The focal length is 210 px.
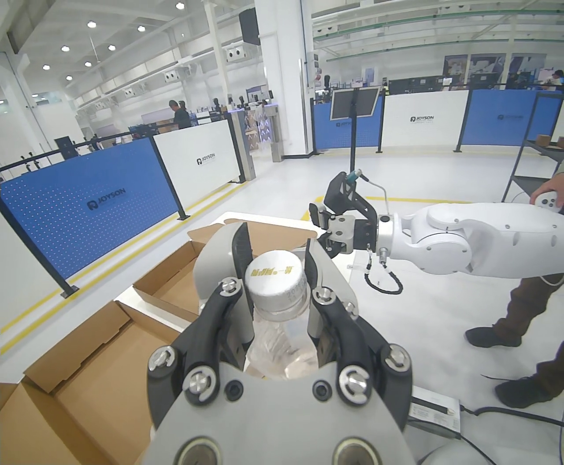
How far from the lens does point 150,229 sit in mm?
2604

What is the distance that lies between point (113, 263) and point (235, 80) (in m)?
4.391

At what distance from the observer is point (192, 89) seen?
439.5 centimetres

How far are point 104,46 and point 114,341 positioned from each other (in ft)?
18.879

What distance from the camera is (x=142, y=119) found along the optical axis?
324.9 centimetres

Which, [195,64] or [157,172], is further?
[195,64]

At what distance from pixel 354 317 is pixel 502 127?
5.157 metres

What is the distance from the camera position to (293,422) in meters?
0.052

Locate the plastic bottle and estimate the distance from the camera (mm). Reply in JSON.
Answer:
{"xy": [275, 286], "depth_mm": 112}

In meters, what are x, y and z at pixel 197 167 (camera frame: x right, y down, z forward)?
(-1.120, -1.038, 2.904)

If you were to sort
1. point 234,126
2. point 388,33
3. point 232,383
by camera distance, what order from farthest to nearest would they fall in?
point 388,33, point 234,126, point 232,383

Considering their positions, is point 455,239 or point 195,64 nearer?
point 455,239

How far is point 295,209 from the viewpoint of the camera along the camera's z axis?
8.280ft

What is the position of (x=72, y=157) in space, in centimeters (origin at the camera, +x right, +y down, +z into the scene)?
(-188.0, -76.9, 180.5)

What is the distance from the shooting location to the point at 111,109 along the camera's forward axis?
3.069 meters

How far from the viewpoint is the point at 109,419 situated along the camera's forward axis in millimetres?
335

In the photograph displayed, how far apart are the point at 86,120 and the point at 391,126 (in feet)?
16.564

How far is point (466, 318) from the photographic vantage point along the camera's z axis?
113.7cm
